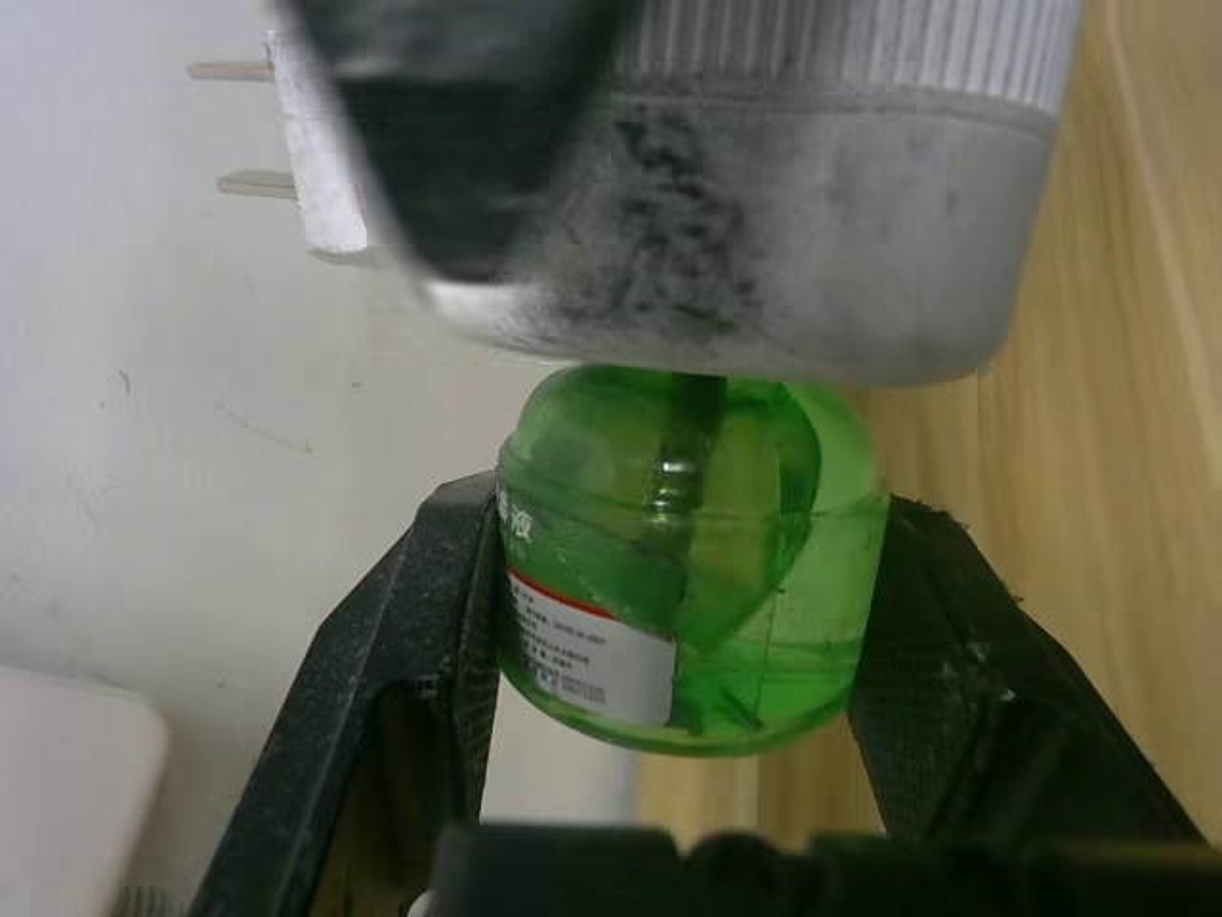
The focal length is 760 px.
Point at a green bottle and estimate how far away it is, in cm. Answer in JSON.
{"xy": [694, 520], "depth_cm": 6.6}
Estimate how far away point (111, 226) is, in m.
0.207
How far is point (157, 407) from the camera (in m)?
0.204
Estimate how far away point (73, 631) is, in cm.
17.7
